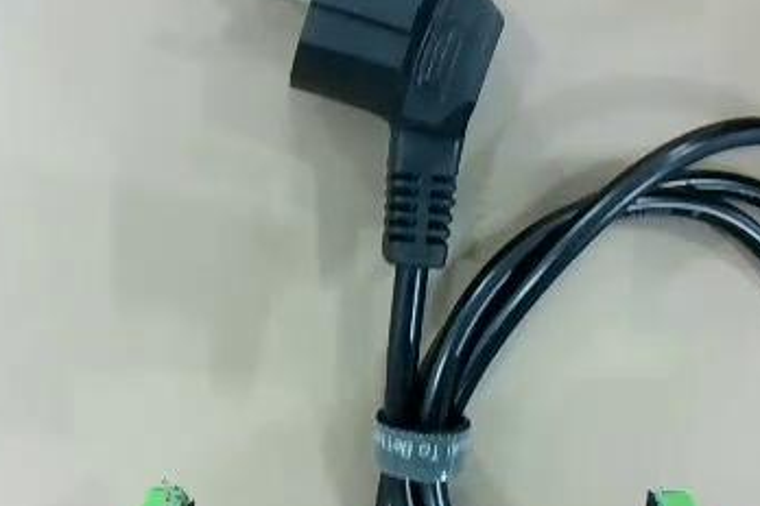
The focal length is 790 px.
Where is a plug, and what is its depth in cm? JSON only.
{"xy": [400, 31], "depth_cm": 13.1}
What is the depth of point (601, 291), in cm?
18.0
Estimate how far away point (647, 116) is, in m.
0.172
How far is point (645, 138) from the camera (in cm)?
17.3
